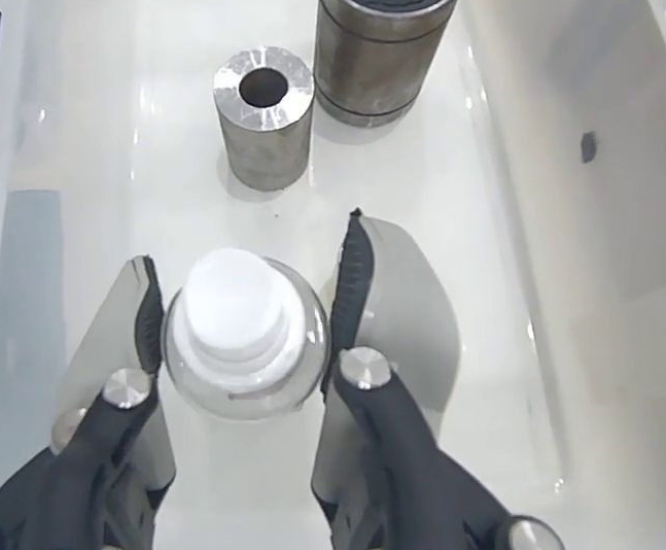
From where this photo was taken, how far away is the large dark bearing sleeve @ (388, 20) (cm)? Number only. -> 16.9
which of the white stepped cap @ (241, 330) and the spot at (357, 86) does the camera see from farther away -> spot at (357, 86)
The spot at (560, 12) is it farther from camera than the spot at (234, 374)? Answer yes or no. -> yes
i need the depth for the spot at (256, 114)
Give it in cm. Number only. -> 17.5
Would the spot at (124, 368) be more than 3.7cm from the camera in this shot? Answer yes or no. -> yes
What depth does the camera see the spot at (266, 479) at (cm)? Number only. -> 19.3
